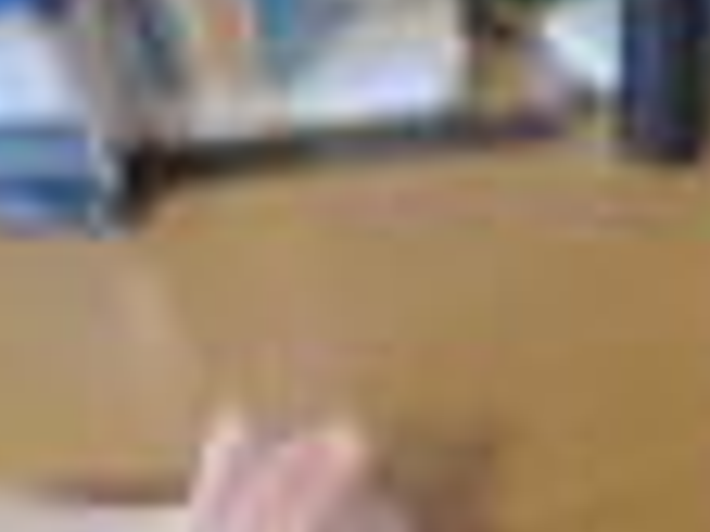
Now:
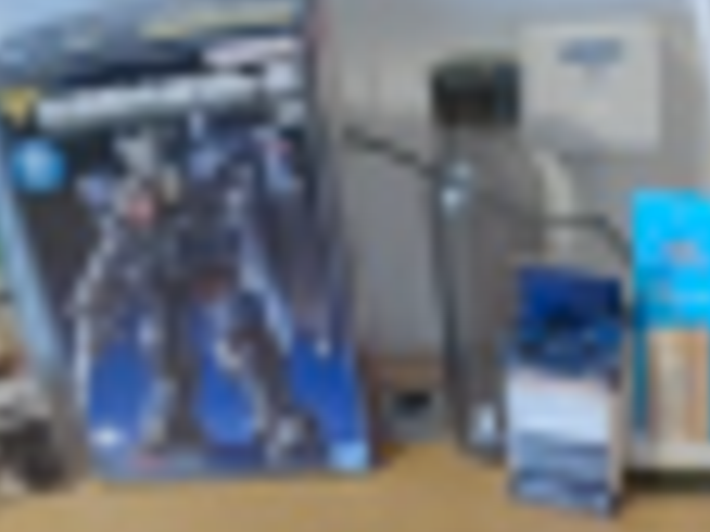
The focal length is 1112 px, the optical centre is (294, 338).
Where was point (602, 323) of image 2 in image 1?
out of view
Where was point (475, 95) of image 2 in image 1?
out of view
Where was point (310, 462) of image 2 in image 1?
out of view
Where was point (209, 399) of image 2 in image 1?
out of view
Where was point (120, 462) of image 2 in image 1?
out of view
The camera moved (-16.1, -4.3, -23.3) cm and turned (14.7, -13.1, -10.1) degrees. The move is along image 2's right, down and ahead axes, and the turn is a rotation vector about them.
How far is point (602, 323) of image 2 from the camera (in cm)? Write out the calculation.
Match in image 1: out of view, so can't triangulate
Depth by eye ≈ 61.8 cm
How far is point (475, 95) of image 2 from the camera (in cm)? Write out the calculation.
Match in image 1: out of view, so can't triangulate
Depth by eye ≈ 61.5 cm
